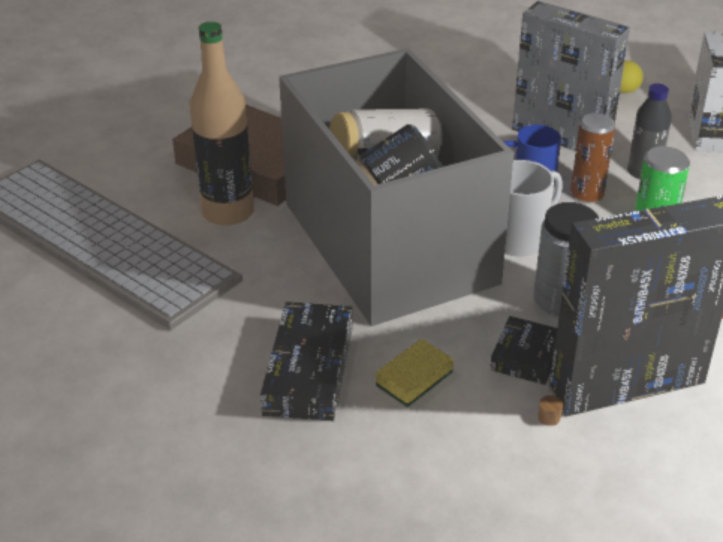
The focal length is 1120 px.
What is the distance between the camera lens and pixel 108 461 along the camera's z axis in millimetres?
1317

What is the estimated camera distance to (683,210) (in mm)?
1245

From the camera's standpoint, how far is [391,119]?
1.505 metres

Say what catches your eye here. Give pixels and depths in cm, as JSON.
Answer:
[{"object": "bottle", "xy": [650, 128], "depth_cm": 168.1}, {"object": "keyboard", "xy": [107, 243], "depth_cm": 160.0}, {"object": "cylinder", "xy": [550, 410], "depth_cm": 133.2}, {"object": "jar", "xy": [398, 156], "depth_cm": 142.5}]

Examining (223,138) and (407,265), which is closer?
(407,265)

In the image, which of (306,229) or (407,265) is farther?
(306,229)

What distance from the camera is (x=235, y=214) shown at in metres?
1.650

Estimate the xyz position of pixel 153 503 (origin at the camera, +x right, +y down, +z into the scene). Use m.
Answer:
(-0.228, 0.256, 1.270)

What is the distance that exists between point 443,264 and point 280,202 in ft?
1.084

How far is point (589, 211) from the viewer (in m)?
1.440

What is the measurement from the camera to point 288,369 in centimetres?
137.3

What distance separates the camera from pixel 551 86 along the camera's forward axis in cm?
176.1

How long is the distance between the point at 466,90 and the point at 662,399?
2.533 ft

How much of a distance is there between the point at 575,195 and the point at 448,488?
0.599 meters

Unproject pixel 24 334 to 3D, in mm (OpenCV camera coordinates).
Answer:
(-429, 81, 1483)

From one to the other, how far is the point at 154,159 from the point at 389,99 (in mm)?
398

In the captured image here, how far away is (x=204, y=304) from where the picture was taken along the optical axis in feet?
4.969
